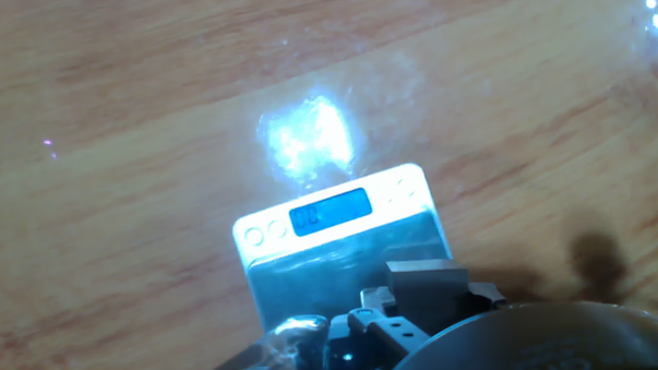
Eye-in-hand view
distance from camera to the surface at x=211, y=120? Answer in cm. 27.5 cm
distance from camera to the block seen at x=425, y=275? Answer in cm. 18.8 cm
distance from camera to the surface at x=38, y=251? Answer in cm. 27.4 cm
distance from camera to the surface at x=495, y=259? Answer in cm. 26.4 cm
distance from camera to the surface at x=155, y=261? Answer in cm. 27.2 cm
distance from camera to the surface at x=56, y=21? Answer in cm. 28.1 cm
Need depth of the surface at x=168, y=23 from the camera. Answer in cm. 27.8 cm
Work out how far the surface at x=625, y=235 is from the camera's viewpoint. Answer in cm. 26.2 cm
